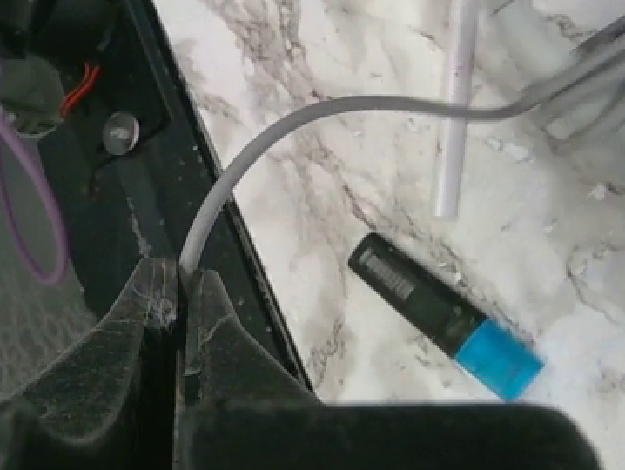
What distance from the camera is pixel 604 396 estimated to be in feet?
1.101

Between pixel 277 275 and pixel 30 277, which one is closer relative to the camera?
pixel 277 275

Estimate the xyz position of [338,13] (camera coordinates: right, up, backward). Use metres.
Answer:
(0.015, 0.130, -0.397)

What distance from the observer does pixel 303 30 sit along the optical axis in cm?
40.6

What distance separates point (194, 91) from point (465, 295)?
210 mm

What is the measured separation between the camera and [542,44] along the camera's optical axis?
0.187 metres

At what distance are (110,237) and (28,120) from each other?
0.401ft

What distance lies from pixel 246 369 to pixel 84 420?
25 mm

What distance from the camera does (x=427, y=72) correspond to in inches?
14.77

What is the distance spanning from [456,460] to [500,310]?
0.335 metres

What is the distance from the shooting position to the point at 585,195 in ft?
1.122

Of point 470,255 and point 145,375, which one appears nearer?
point 145,375

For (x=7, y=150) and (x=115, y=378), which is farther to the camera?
(x=7, y=150)

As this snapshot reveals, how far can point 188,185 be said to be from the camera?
43.4 centimetres

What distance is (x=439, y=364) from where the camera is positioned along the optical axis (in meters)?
0.366

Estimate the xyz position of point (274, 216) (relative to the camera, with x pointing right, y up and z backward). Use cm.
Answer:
(-2.4, 1.1, -40.8)

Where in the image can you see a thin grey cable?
(326,108)

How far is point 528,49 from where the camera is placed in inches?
7.45
